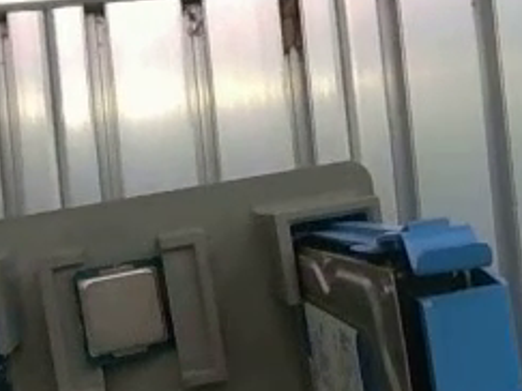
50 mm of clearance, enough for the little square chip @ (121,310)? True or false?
true

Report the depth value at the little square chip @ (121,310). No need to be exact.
13 in

